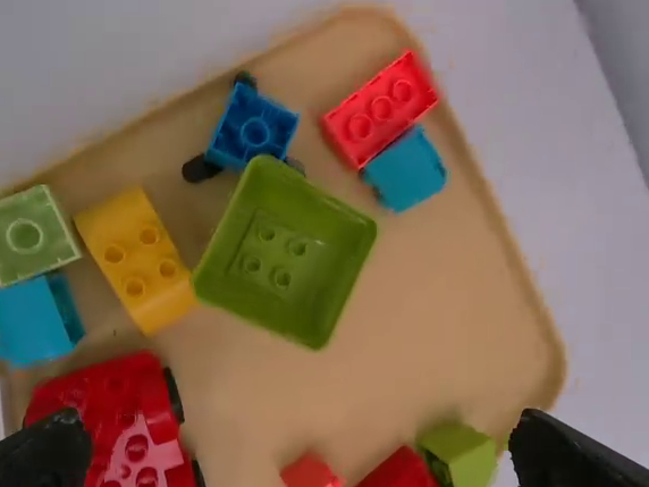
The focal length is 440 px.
How far left/right must the TCP travel to sit in line with the yellow block at column 125, row 237, in millimeters? Roughly is fine.
Answer: Roughly 74mm to the left for the yellow block at column 125, row 237.
How far left/right must the TCP travel to sit in line with the blue block at column 32, row 315, in millimeters? Roughly is fine.
Answer: Roughly 105mm to the left for the blue block at column 32, row 315.
How far left/right must the TCP travel to sit in line with the red block at column 370, row 120, in millimeters? Roughly is fine.
Answer: Roughly 39mm to the right for the red block at column 370, row 120.
How far left/right must the TCP travel to sit in line with the green block at column 22, row 232, in millimeters? Roughly is fine.
Answer: Roughly 113mm to the left for the green block at column 22, row 232.
Looking at the wrist feed, should the fingers be moved up or down to point at the red block at column 370, row 120?
Answer: Up, as the camera sees it.
The red block at column 370, row 120: how far in front of the fingers, along the direction the hand points, in millimeters? Roughly is fine.
Answer: 173mm ahead.
Tool frame: the yellow block at column 125, row 237's up/down offset from the tool axis, in millimeters? Roughly is fine.
Answer: Nudge it 2mm up.
how far in front of the tool tip is the blue block at column 32, row 315, along the approach
Give it in millimeters. Roughly is fine.
Answer: 80mm in the pointing direction.
